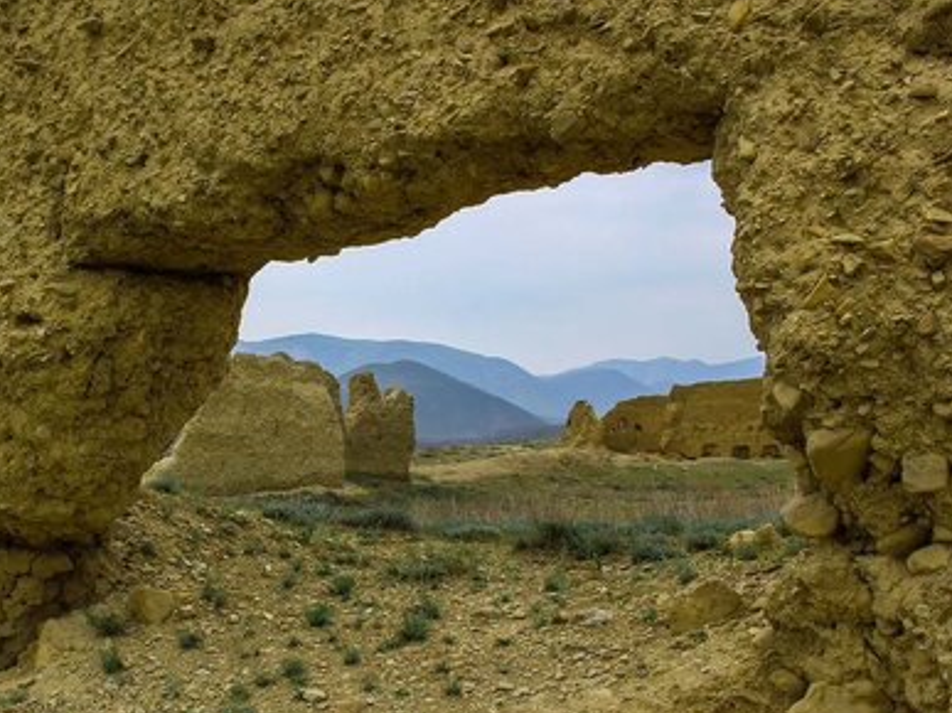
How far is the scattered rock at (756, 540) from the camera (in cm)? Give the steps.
Endpoints: (725, 548), (780, 534)
Physical size ≈ 27.0 cm
Size in the image = √((780 - 725)² + (548 - 534)²) = 57 px
Focal length ≈ 1120 px
Distance = focal length · physical size / size in the image = 1120 · 27.0 / 57 = 530.5 cm
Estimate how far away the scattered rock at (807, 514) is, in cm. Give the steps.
Endpoints: (782, 516), (840, 516)
Physical size ≈ 17.9 cm
Size in the image = 840 - 782 = 58 px
Distance = focal length · physical size / size in the image = 1120 · 17.9 / 58 = 345.7 cm
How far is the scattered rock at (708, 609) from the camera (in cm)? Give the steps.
Endpoints: (662, 620), (743, 598)
Physical size ≈ 33.4 cm
Size in the image = √((743 - 662)² + (620 - 598)²) = 84 px
Distance = focal length · physical size / size in the image = 1120 · 33.4 / 84 = 445.3 cm
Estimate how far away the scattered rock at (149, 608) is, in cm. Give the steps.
Endpoints: (127, 605), (177, 605)
Physical size ≈ 24.4 cm
Size in the image = 177 - 127 = 50 px
Distance = focal length · physical size / size in the image = 1120 · 24.4 / 50 = 546.6 cm
